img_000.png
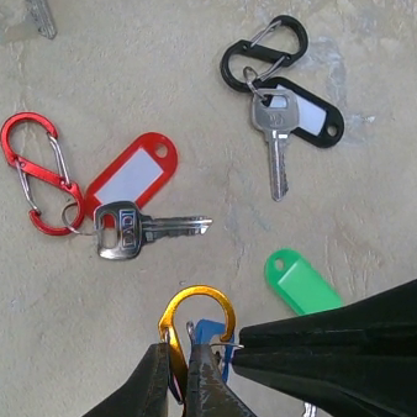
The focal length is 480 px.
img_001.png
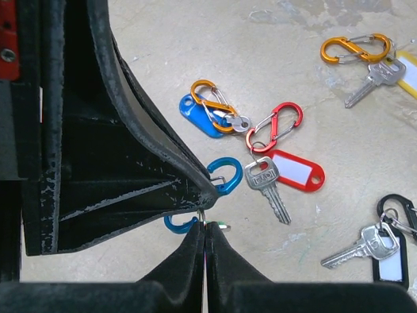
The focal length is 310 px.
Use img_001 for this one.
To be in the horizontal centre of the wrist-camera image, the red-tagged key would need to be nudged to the left.
